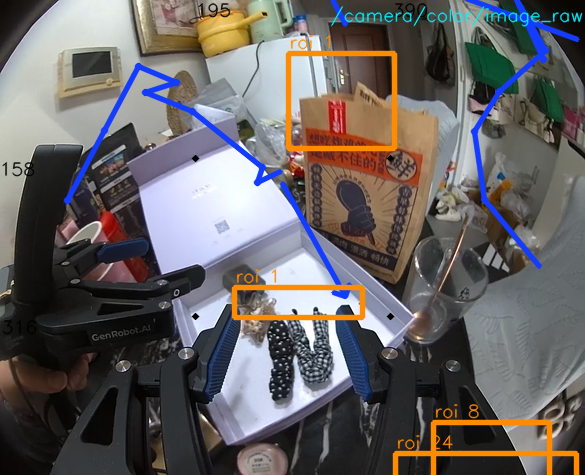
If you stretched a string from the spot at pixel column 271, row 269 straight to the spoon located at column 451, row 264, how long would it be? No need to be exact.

26 centimeters

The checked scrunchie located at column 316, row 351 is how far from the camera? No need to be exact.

23 centimeters

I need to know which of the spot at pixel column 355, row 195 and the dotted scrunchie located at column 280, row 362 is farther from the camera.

the spot at pixel column 355, row 195

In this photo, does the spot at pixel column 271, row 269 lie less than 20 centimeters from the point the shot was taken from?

no

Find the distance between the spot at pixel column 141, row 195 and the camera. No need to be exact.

34 centimeters

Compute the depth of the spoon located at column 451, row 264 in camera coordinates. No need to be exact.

20 centimeters

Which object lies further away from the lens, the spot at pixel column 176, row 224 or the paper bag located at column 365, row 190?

the spot at pixel column 176, row 224

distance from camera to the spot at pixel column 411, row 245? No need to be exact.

25 centimeters

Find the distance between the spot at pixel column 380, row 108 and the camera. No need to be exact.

17 centimeters

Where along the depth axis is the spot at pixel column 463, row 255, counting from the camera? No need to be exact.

20 centimeters

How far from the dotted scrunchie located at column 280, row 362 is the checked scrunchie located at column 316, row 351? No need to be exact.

4 centimeters

